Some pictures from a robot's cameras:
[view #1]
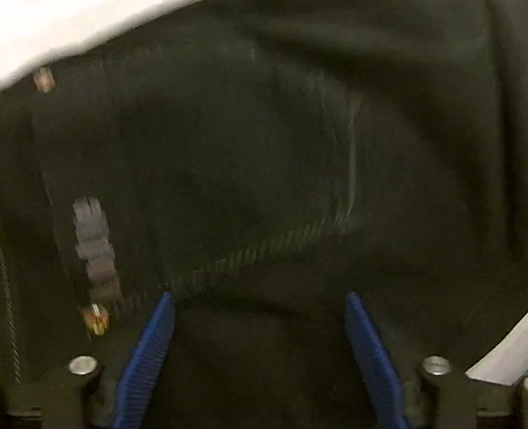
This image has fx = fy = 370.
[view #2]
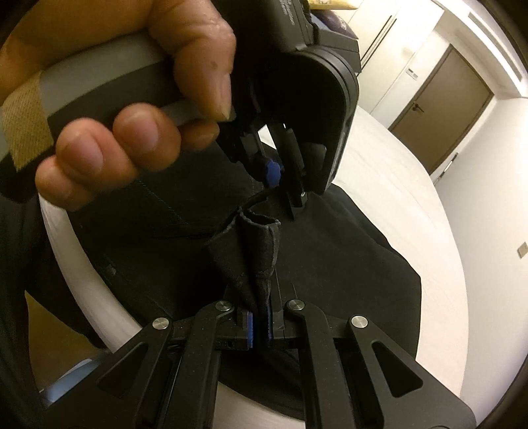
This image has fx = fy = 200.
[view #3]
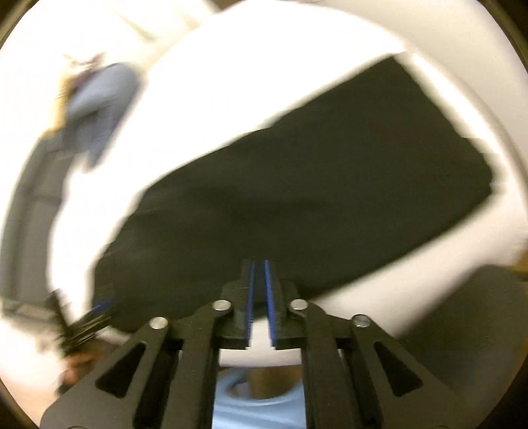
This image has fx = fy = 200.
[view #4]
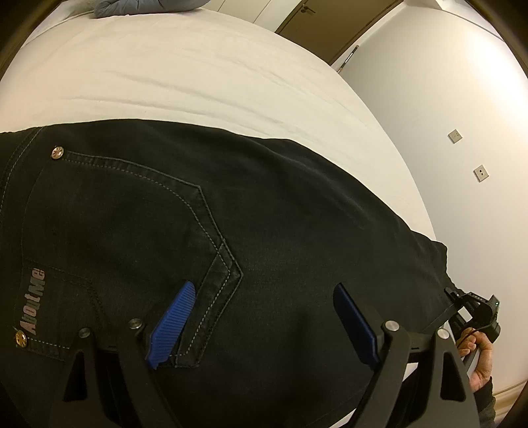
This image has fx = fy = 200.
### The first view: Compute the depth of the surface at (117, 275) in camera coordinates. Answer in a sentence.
The surface at (117, 275) lies at roughly 12.2 cm from the camera.

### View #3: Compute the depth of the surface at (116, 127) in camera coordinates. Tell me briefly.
The camera depth at the surface at (116, 127) is 92.9 cm.

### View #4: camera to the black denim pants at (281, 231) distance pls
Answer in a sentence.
The estimated depth of the black denim pants at (281, 231) from the camera is 16.0 cm.

